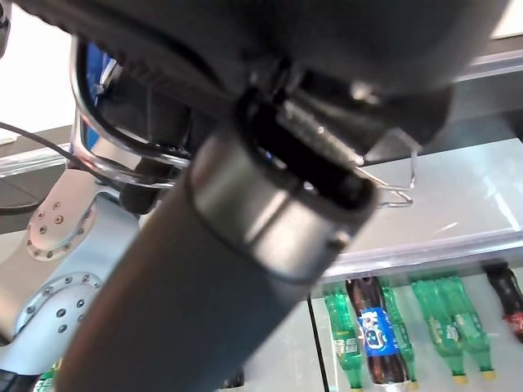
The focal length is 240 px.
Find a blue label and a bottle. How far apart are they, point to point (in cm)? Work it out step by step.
Blue label: pixel (380, 340), depth ≈ 41.4 cm
Bottle: pixel (387, 367), depth ≈ 39.4 cm
Difference in the image plane ≈ 3.4 cm
Depth difference = 41.4 - 39.4 = 2.0 cm
Total distance = √(difference in the image plane² + depth difference²) = √(3.4² + 2.0²) = 3.9 cm
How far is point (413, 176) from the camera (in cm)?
78.3
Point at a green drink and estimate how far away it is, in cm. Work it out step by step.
Location: (337, 301)
Edges: (334, 340), (355, 335)
Apparent size = √((355 - 334)² + (340 - 335)²) = 22 px
True size ≈ 5.4 cm
Distance = focal length × true size / apparent size = 240 × 5.4 / 22 = 58.9 cm
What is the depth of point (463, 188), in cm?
76.2
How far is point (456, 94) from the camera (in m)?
0.613
